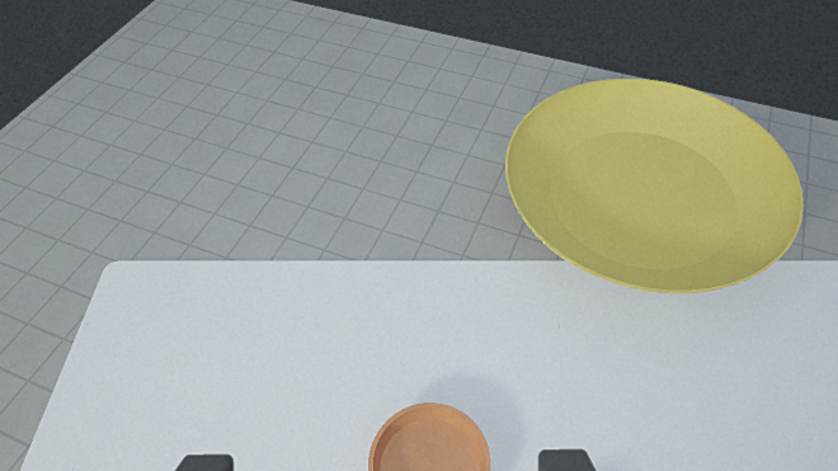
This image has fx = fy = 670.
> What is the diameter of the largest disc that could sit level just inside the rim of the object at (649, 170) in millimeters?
approx. 239 mm
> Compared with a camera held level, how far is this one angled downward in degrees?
approx. 52°
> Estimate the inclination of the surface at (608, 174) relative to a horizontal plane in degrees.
approx. 0°
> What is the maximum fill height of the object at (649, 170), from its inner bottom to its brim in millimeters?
approx. 31 mm
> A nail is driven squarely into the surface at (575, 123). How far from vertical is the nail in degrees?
approx. 30°
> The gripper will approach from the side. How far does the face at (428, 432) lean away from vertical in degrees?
approx. 90°
